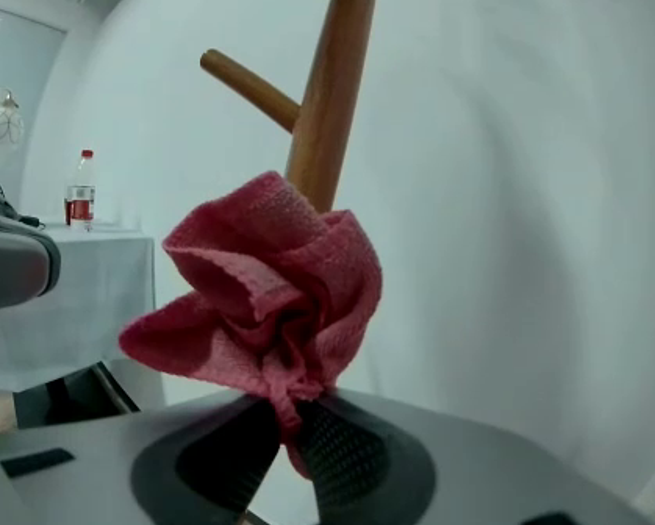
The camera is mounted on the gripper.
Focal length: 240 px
What's the depth of the side peg @ column 252, row 88 in this frame?
A) 0.07 metres
B) 0.12 metres
C) 0.22 metres
Answer: B
which is deeper the surface at column 349, row 177 or the surface at column 225, row 147
A) the surface at column 349, row 177
B) the surface at column 225, row 147
Answer: B
the depth at the surface at column 476, row 391?
A) 0.15 metres
B) 0.50 metres
C) 0.28 metres
Answer: C
Of the two, the surface at column 477, row 292 and the surface at column 254, row 155, which is closest to the camera?
A) the surface at column 254, row 155
B) the surface at column 477, row 292
Answer: B
